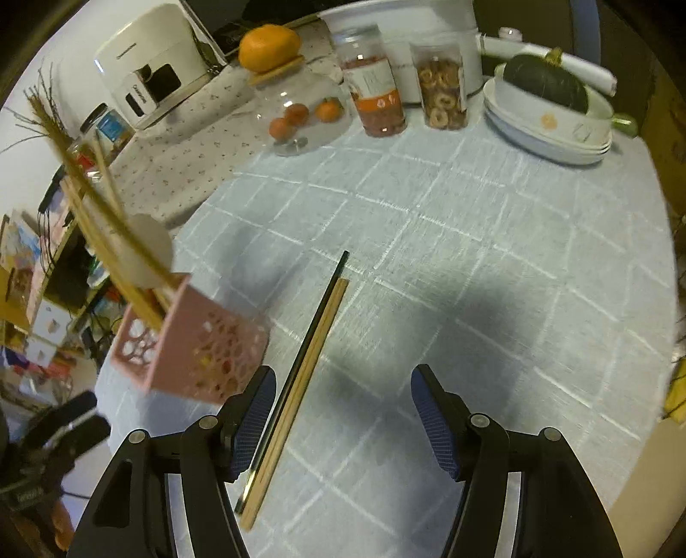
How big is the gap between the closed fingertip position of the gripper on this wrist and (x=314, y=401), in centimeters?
6.7

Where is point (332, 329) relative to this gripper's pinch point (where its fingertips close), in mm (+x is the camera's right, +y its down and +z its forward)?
(-11, -16, 71)

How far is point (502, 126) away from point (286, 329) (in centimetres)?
31.0

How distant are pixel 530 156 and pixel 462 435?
0.951 feet

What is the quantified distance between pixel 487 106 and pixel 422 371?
0.314 meters

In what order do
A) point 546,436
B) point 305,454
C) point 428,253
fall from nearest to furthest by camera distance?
1. point 546,436
2. point 305,454
3. point 428,253

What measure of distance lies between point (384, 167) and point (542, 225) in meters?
0.170

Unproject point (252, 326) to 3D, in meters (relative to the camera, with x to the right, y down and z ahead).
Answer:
(-0.073, 0.020, 0.199)

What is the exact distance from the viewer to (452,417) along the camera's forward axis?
0.251 feet

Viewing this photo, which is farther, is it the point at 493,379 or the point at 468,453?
the point at 493,379

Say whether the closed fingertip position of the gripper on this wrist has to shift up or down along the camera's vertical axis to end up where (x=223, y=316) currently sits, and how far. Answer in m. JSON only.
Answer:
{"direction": "up", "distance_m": 0.027}

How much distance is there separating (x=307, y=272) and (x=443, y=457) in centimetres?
18.6

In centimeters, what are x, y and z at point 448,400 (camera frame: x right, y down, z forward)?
(3.8, 3.6, 8.6)

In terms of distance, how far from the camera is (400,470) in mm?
143

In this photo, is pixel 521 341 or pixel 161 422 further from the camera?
pixel 161 422

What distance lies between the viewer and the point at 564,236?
6.35 inches

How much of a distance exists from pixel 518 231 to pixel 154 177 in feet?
2.303

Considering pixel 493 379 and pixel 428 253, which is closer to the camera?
pixel 493 379

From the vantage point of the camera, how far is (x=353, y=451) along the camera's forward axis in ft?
0.518

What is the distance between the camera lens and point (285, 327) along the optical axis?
0.214 meters

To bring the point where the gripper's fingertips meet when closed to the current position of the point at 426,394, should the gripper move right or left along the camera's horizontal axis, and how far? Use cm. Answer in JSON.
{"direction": "right", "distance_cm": 3.1}

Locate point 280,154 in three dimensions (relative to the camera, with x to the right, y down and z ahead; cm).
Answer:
(-9.3, -21.3, 33.3)

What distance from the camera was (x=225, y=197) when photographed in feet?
1.111

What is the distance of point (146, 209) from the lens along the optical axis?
0.504 m

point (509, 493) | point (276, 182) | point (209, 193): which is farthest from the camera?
point (209, 193)

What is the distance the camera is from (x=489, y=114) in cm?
21.8

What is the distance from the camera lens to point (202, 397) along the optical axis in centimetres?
15.0
